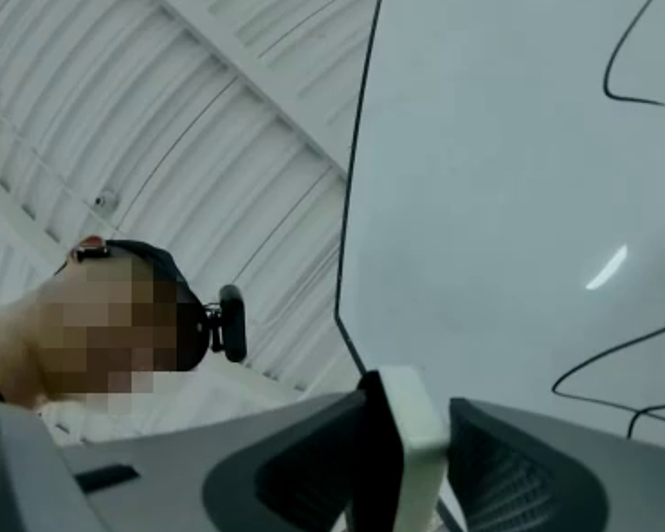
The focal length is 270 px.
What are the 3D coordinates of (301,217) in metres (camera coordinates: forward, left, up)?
(1.710, 0.194, 0.300)

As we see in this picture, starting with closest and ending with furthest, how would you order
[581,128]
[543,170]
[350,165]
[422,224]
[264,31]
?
1. [581,128]
2. [543,170]
3. [422,224]
4. [350,165]
5. [264,31]

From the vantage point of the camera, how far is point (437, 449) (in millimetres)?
83

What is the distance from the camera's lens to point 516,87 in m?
0.121

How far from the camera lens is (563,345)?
97mm

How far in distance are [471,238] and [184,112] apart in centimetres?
173.1

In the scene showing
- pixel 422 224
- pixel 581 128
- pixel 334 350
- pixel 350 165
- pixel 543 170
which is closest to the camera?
pixel 581 128

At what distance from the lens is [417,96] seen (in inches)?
9.61

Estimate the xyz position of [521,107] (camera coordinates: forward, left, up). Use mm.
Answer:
(119, -106, 96)

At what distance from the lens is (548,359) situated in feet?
0.342

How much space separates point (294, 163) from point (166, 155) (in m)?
0.733

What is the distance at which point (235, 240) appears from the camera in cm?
167.3

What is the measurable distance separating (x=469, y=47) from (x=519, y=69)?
0.230 ft

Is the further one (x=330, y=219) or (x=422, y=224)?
(x=330, y=219)

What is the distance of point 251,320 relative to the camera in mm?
1851

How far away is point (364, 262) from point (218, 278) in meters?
1.539

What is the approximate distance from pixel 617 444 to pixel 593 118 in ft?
0.436

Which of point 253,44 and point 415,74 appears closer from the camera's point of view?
point 415,74

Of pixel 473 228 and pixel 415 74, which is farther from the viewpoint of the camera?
pixel 415 74

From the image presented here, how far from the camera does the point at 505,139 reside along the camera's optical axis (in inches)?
5.26

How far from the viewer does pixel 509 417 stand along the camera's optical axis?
0.065 metres

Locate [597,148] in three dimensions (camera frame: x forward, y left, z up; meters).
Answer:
(0.077, -0.114, 0.054)

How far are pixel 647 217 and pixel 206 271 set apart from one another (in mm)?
1867
